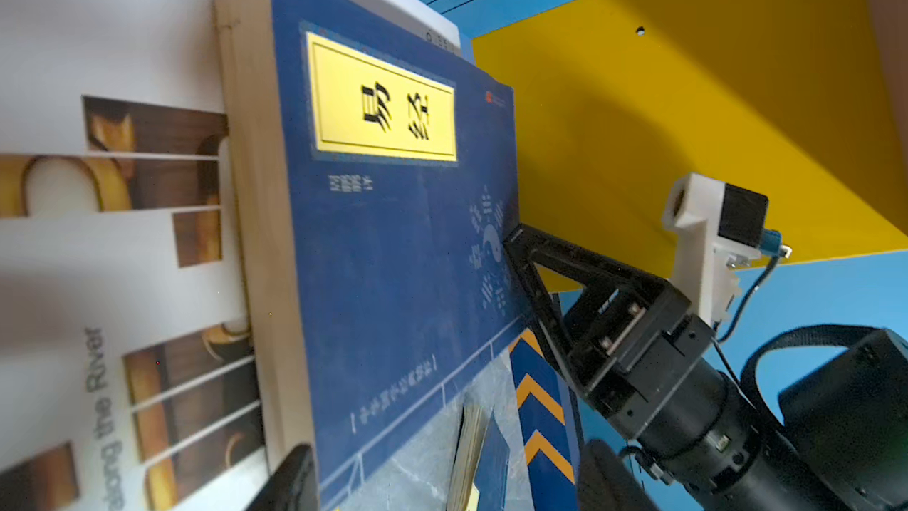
Is the white book @ [7, 35] on the gripper's right or left side?
Left
Wrist camera view: which way, up or down, to aim the gripper at the white book @ [7, 35]?
Up
How far is the white book @ [7, 35] beyond where the jaws currently end, along the gripper axis? No need to be exact.
33 mm
